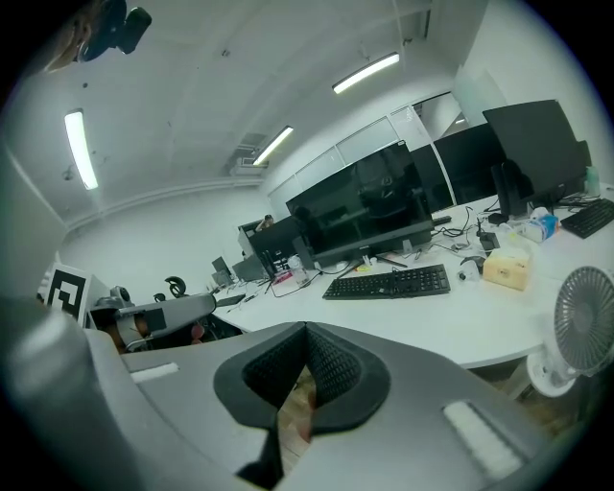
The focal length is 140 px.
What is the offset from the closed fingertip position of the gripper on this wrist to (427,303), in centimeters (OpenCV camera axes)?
(32.4, 9.2, 19.7)

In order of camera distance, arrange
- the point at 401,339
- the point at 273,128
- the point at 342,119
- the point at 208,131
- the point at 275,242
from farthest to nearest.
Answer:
the point at 273,128 > the point at 342,119 > the point at 208,131 > the point at 275,242 > the point at 401,339

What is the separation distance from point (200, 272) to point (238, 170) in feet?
8.44

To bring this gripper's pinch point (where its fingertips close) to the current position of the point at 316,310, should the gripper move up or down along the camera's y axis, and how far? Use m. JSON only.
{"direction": "down", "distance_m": 0.187}

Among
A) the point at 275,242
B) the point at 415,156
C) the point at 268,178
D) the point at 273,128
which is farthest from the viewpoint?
the point at 268,178

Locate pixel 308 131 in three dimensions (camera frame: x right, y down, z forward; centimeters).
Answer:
(4.0, -264.5, 276.9)

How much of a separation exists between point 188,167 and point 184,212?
1037 mm

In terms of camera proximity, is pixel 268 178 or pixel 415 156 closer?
pixel 415 156

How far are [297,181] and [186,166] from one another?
2.63 metres

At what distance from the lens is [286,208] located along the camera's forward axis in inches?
155.19

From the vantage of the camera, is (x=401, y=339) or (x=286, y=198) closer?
(x=401, y=339)

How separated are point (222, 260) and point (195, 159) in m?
2.33

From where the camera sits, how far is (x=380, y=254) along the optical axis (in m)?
0.71

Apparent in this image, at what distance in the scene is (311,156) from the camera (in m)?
3.01

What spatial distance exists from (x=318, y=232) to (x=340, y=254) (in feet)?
0.53

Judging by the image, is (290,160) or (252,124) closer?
(252,124)

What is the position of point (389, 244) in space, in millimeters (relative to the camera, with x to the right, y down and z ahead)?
(418, -22, 670)

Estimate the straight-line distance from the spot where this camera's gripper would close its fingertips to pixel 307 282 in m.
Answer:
0.71

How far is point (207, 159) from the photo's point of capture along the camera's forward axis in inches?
103.91

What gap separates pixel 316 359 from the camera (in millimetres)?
86

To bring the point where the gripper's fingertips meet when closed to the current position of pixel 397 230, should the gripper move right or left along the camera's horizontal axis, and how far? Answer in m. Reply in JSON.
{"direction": "right", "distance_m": 0.383}

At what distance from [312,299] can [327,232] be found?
1.080 ft

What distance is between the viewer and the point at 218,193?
319.4cm

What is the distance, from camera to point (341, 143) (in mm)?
2575

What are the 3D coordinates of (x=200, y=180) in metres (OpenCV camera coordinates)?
(-2.339, -1.490, 2.598)

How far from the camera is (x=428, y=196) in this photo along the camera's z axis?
661 millimetres

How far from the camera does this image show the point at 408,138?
1.91 meters
